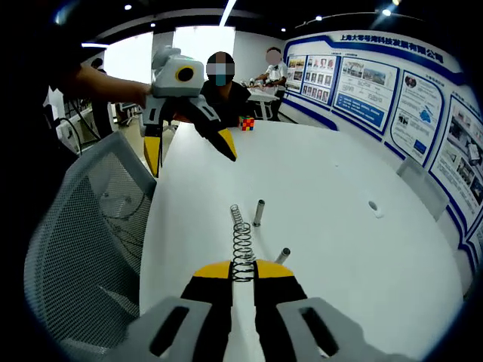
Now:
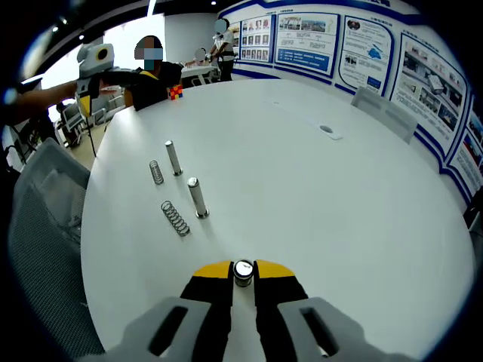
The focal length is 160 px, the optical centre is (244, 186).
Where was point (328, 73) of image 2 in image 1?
[380, 129]
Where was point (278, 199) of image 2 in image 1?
[327, 267]
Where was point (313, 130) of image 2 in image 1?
[363, 205]
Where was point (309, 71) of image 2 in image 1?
[363, 123]
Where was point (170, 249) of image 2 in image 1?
[244, 289]
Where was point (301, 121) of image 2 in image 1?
[355, 193]
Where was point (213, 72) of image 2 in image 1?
[274, 102]
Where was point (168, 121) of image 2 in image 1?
[242, 158]
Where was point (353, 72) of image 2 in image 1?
[403, 133]
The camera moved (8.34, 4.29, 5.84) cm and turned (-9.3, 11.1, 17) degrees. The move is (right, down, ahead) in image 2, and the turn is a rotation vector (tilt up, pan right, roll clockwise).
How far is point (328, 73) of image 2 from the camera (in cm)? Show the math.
In image 1: (380, 129)
Lens distortion: too large to triangulate
Depth: about 153.3 cm
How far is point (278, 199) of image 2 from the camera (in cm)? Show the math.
In image 1: (327, 267)
Lens distortion: too large to triangulate
Depth: about 21.2 cm
